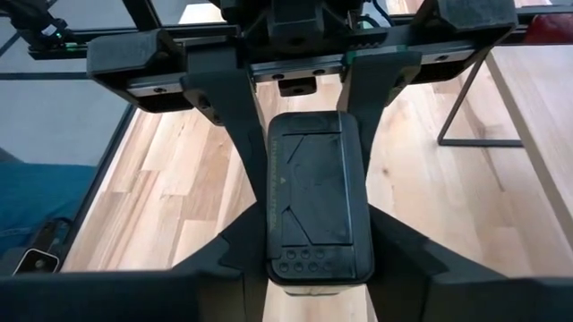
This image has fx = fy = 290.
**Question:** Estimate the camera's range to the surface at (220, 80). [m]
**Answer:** 0.121m

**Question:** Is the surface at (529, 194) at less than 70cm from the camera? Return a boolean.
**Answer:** true

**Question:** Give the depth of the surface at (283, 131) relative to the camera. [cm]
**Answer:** 10.4cm

